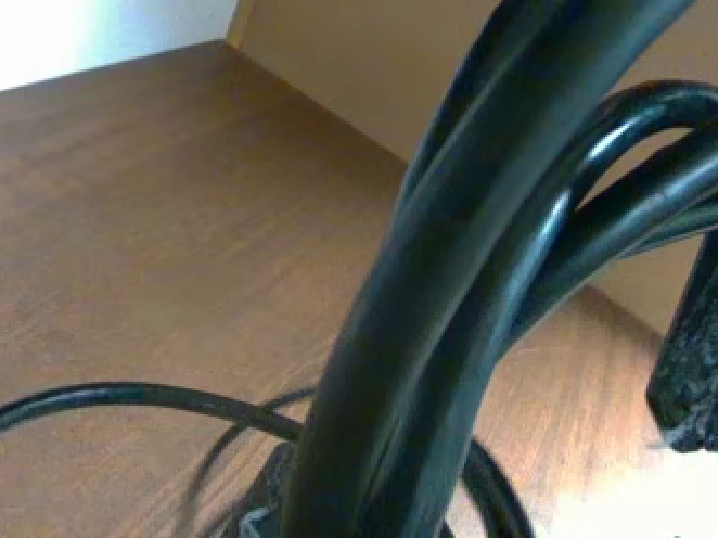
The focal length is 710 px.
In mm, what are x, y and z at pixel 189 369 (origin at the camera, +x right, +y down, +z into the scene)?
(-127, 75, 531)

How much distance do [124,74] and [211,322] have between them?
0.387m

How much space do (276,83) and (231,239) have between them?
376 mm

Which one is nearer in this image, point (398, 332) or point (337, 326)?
point (398, 332)

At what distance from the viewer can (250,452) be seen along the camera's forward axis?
0.501 metres

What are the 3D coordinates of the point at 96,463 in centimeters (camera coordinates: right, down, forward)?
(-16.5, 12.1, 44.4)

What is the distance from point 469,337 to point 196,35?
0.944 m

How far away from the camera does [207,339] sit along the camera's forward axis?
1.841 feet

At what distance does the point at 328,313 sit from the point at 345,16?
45.8 cm

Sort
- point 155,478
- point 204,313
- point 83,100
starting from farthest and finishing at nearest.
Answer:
point 83,100
point 204,313
point 155,478

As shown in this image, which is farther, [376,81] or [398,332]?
[376,81]

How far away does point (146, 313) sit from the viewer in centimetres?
55.1

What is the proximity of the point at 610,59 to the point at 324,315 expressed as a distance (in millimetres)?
589

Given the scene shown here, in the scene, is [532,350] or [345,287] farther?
[532,350]

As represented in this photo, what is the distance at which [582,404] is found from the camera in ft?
2.357

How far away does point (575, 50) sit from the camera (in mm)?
62

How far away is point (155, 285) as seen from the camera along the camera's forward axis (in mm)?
580

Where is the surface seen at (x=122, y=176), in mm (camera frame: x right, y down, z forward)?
(-226, -88, 665)

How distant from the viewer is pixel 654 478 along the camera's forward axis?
0.680 meters

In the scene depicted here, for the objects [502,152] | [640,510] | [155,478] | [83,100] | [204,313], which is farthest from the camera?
[83,100]

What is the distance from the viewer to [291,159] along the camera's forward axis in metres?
0.829

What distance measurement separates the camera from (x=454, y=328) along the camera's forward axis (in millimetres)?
69

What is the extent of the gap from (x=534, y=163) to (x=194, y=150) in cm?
72.5
